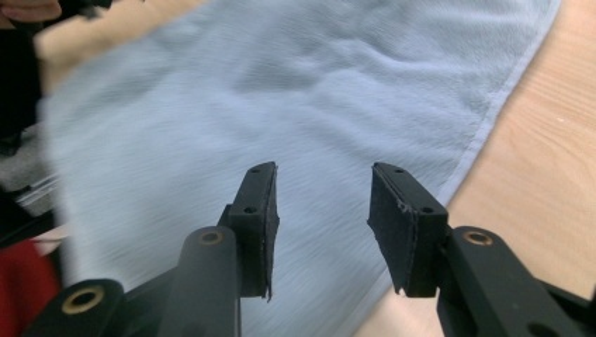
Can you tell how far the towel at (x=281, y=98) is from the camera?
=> about 247 mm
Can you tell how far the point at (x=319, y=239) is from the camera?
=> about 170 mm
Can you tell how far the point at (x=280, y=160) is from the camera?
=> about 208 mm
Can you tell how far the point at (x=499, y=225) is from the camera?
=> about 159 mm
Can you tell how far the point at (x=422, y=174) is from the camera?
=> about 185 mm
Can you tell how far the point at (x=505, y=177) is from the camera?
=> about 174 mm
